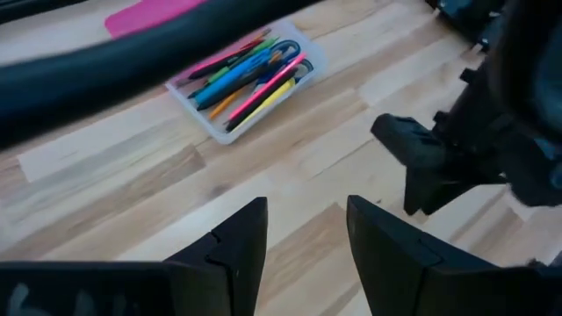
Depth estimate for the pink pencil near (301,56), please. A rough figure will do.
Answer: Around 43 centimeters
In the wrist cam view, is the pink pencil near (301,56) up or down from where the gripper points, and by how much? A rough figure will do.
Answer: 6 centimeters up
